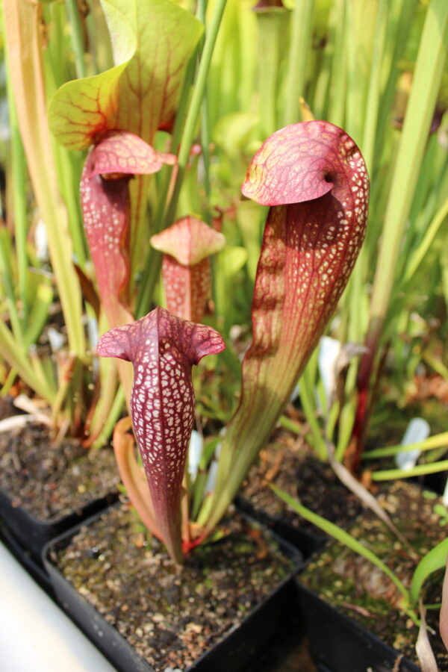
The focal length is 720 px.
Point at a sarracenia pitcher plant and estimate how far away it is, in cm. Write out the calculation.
Position in the image: (281, 321)
Opposite edges: (152, 527), (346, 136)
Size in pixels = √((346 - 152)² + (527 - 136)²) = 436 px
True size ≈ 14.8 cm
Distance = focal length × true size / size in pixels = 720 × 14.8 / 436 = 24.4 cm
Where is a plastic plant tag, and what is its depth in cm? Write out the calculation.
Position in the image: (328, 364)
Opposite edges: (327, 406), (328, 336)
Size in pixels = √((328 - 327)² + (406 - 336)²) = 70 px
True size ≈ 3.5 cm
Distance = focal length × true size / size in pixels = 720 × 3.5 / 70 = 36.0 cm
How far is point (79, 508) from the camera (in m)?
0.34
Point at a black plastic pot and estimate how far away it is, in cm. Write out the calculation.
Position in the image: (284, 529)
Opposite edges: (235, 501), (321, 549)
Size in pixels = √((321 - 235)² + (549 - 501)²) = 98 px
True size ≈ 4.7 cm
Distance = focal length × true size / size in pixels = 720 × 4.7 / 98 = 34.5 cm
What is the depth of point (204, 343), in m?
0.23
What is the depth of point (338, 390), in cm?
34.0
